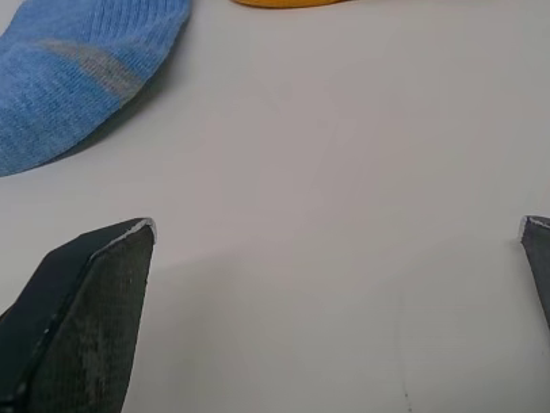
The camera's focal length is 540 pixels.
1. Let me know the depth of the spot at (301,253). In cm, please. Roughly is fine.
11 centimetres
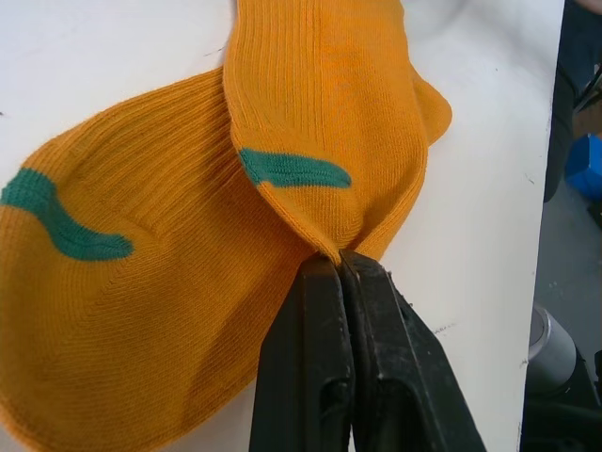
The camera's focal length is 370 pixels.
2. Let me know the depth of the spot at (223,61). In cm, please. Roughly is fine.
14 centimetres
